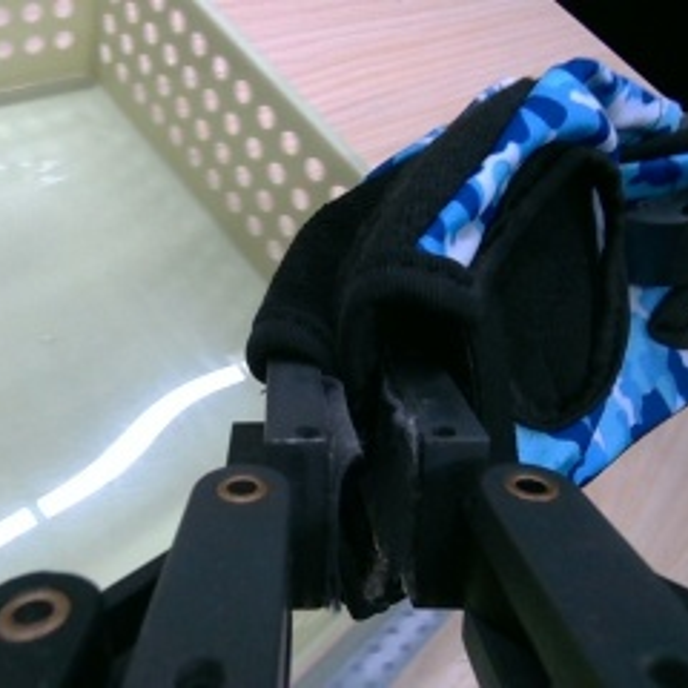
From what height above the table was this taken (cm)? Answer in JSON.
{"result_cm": 22.2}
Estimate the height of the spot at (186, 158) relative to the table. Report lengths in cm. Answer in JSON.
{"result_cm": 1.8}
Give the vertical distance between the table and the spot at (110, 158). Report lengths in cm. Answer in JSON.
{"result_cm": 0.0}
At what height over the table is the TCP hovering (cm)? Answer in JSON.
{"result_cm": 13.0}
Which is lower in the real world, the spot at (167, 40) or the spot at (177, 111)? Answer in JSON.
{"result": "spot at (177, 111)"}
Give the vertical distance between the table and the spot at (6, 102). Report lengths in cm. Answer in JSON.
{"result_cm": 0.0}
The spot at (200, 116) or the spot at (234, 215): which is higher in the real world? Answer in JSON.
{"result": "spot at (200, 116)"}
